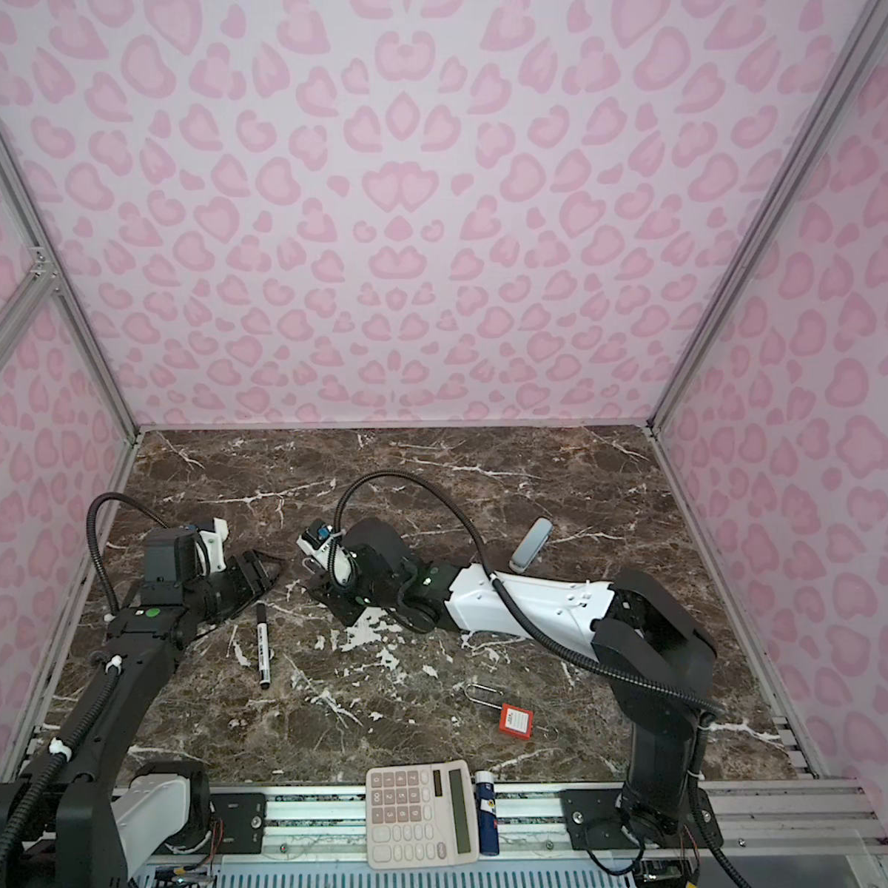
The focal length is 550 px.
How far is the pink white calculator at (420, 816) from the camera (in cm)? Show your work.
Physical size ≈ 14.7 cm
Edges: (364, 820), (475, 811)
Apparent size = √((475 − 364)² + (820 − 811)²) = 111 px
Depth = focal length × physical size / apparent size = 550 × 14.7 / 111 = 72.8 cm
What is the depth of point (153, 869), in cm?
72.1
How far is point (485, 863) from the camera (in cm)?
71.7
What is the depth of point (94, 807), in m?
0.400
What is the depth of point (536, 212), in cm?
92.2
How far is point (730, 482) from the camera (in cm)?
104.7
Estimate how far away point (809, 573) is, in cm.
87.1
